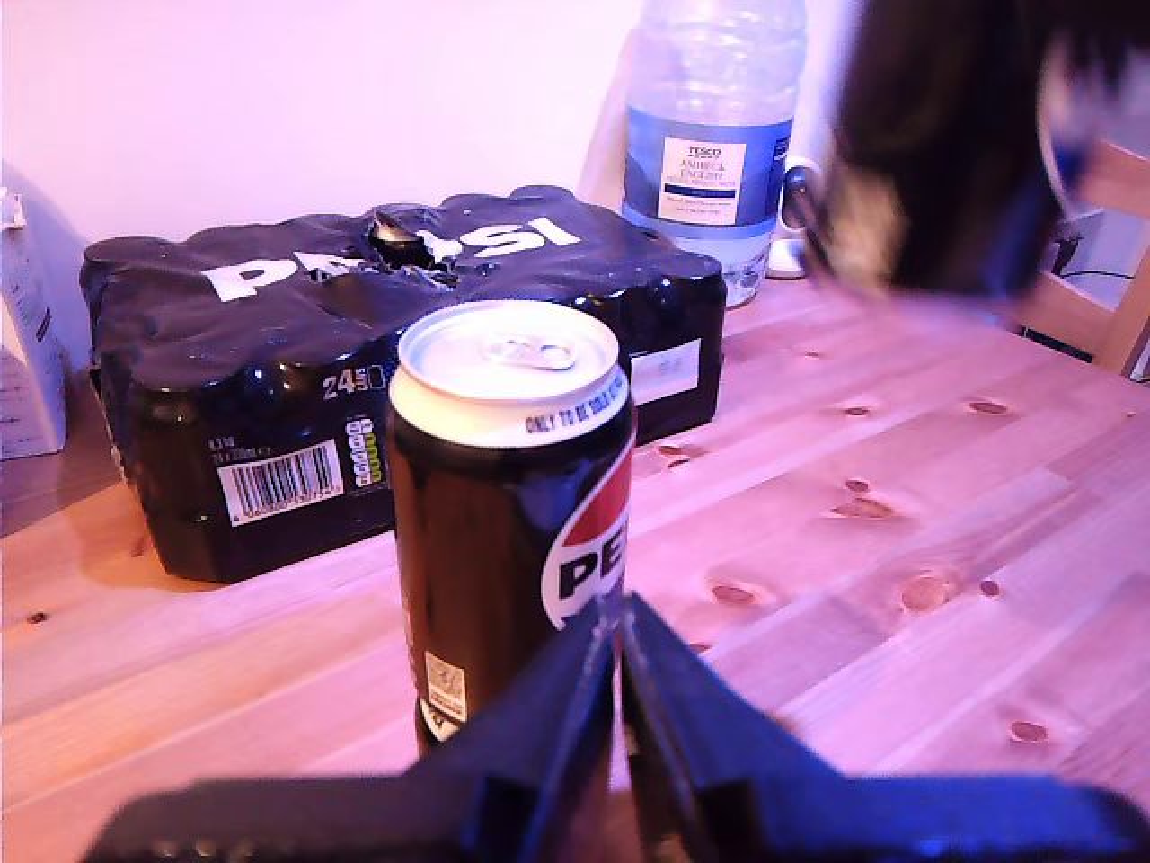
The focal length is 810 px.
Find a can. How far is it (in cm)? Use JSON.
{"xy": [509, 441], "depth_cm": 17.8}
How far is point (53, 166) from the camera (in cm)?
55.2
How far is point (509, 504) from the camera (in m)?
0.184
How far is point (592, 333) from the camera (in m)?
0.205
